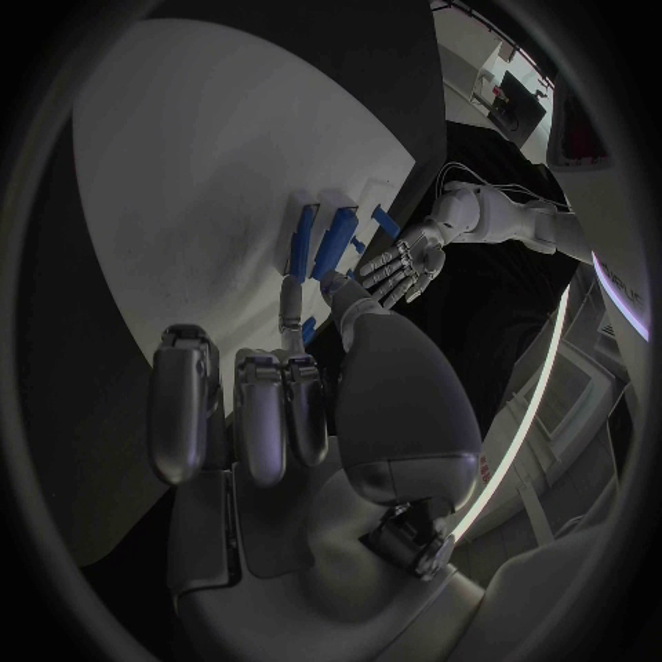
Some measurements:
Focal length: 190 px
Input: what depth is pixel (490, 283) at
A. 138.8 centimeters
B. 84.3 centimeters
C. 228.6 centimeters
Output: B.
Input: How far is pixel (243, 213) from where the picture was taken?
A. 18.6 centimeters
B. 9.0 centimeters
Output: B.
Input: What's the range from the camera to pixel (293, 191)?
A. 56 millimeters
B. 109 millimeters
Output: B.
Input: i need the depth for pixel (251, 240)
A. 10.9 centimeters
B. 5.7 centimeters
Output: A.
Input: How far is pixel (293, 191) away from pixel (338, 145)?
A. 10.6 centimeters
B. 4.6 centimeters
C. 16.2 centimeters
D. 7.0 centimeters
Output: B.
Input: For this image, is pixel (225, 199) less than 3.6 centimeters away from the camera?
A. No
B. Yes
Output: A.
